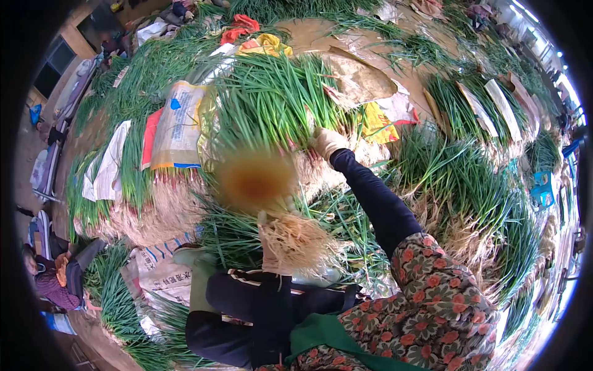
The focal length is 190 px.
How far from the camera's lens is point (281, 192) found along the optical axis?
2.030ft

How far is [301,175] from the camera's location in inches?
22.48

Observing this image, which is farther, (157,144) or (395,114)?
(395,114)

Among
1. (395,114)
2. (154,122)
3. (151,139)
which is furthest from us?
(395,114)

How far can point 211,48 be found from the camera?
45.74 inches

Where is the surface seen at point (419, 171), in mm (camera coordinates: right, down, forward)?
(510, -63, 722)

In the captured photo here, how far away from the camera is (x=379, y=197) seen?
351 mm

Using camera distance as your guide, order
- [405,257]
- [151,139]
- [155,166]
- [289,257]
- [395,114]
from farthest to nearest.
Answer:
[395,114] > [151,139] > [155,166] > [289,257] > [405,257]

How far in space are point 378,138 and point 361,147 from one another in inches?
4.19

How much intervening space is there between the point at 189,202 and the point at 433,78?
1.664 m

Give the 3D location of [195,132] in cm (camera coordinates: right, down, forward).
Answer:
(-40.6, -20.1, 61.2)

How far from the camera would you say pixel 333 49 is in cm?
83.5

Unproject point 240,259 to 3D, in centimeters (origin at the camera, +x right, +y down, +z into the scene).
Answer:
(-22.4, 26.3, 62.2)

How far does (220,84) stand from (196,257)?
744mm

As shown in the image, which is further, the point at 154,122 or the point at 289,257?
the point at 154,122

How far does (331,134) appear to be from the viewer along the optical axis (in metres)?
0.477

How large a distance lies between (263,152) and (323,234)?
376mm

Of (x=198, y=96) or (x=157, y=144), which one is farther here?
(x=198, y=96)

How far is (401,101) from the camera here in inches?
36.94

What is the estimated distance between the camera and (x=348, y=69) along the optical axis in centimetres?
72.6

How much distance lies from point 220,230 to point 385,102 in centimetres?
105.9

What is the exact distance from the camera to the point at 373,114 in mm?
713

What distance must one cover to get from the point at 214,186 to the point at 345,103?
22.35 inches
